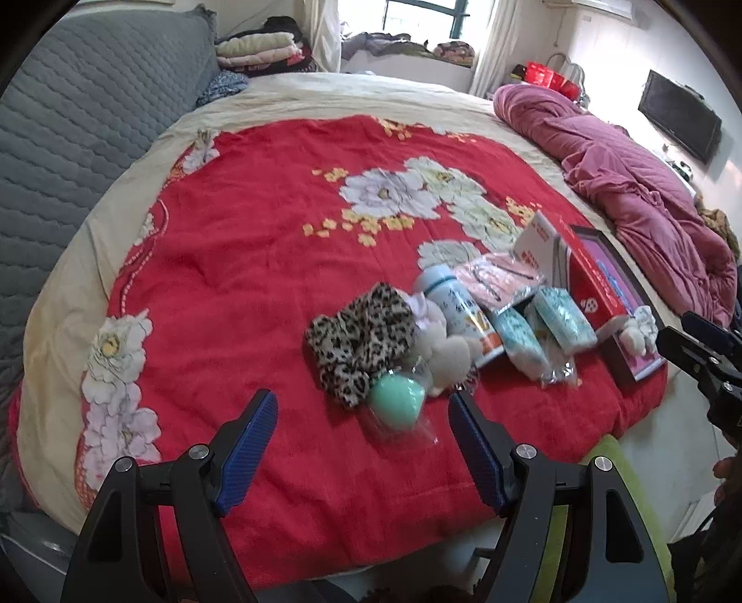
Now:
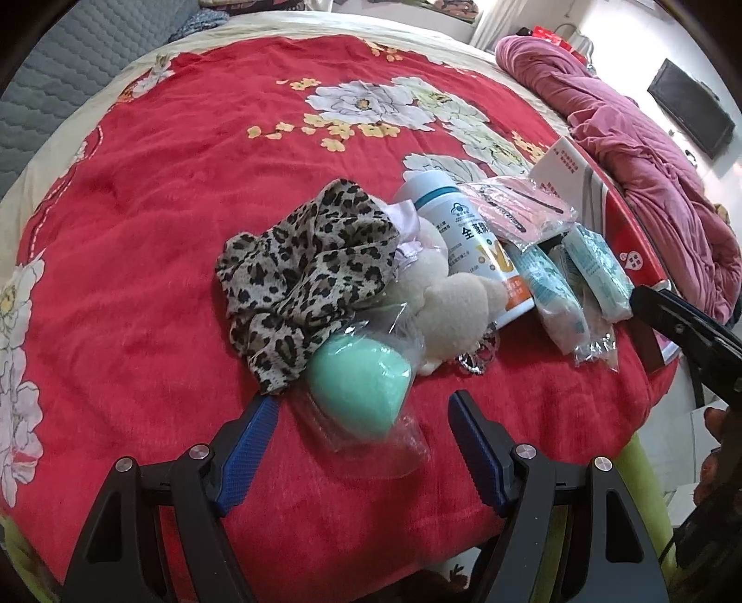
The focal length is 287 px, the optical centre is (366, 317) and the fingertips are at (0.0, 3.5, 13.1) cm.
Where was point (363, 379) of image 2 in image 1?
[400, 397]
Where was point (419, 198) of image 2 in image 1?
[428, 287]
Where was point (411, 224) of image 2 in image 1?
[423, 310]
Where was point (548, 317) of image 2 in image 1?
[513, 357]
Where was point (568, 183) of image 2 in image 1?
[542, 251]
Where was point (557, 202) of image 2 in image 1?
[530, 270]
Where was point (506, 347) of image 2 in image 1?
[486, 377]
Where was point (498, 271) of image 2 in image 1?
[479, 330]
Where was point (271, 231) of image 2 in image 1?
[339, 314]
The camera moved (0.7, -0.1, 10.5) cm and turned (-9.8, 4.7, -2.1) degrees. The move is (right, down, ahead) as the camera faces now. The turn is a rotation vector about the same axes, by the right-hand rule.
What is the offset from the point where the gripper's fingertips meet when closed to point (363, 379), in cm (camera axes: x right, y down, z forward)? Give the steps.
In image 1: (400, 397)
Lens distortion: too large to triangulate
Depth by eye ≈ 10.7 cm
Right of the camera = (x - centre x) · depth / focal length = (363 - 366) · 10.7 / 287 = -0.1 cm
Down from the camera = (y - centre y) · depth / focal length = (379 - 317) · 10.7 / 287 = 2.3 cm
Offset = (right, down, depth) - fingertips = (-0.1, 2.3, 10.7) - (0.0, 3.5, 13.1) = (-0.1, -1.2, -2.4) cm
Is that point where the fingertips would close? maybe
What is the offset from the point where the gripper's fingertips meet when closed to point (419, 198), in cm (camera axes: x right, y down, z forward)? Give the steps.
In image 1: (428, 287)
Lens distortion: too large to triangulate
Depth by eye ≈ 16.6 cm
Right of the camera ≈ 3.4 cm
Down from the camera ≈ -7.5 cm
Offset = (right, down, depth) - fingertips = (3.4, -7.5, 16.6) - (0.0, 3.5, 13.1) = (3.4, -11.0, 3.5) cm
Is that point where the fingertips would close? no
